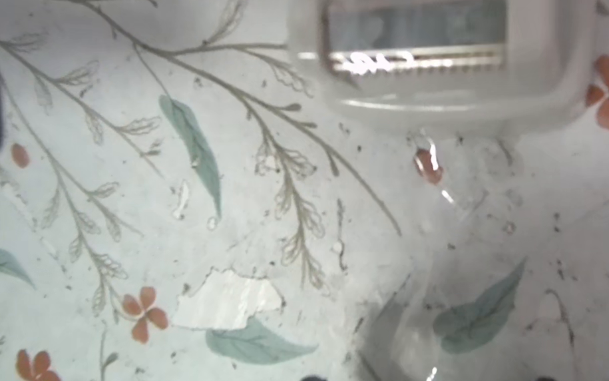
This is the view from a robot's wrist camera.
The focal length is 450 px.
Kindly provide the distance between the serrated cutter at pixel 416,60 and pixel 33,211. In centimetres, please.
Approx. 14.3 centimetres.
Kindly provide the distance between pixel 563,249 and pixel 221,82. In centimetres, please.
Approx. 9.4 centimetres.
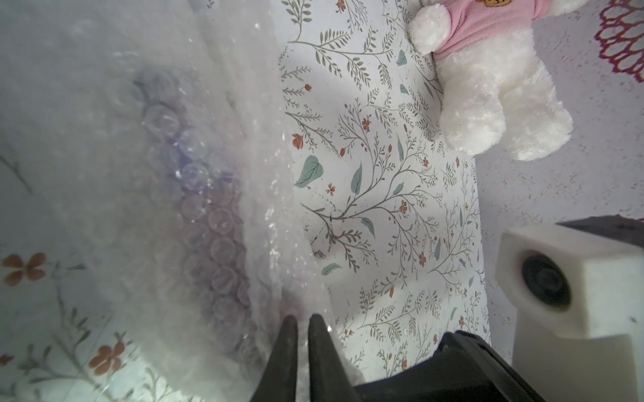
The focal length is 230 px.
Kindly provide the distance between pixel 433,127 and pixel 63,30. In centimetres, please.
Approx. 37.3 centimetres.
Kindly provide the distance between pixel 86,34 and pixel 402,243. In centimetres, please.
Approx. 28.7 centimetres.
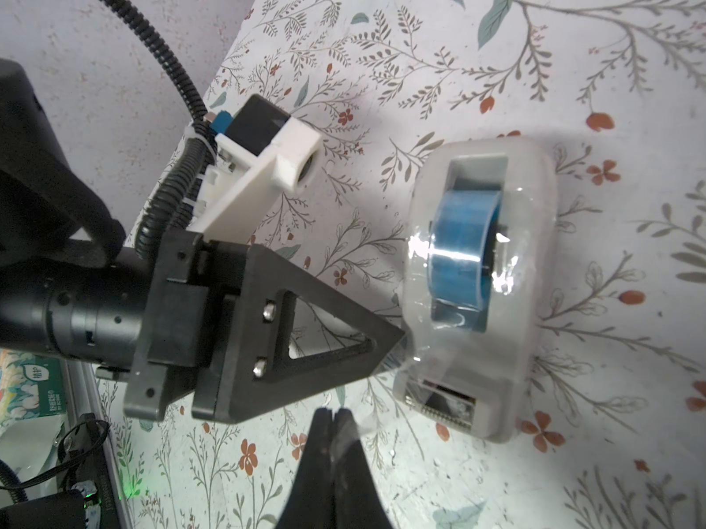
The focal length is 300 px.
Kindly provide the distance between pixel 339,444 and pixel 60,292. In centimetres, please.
Approx. 13.6 centimetres.
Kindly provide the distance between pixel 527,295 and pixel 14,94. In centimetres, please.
Approx. 18.6 centimetres.
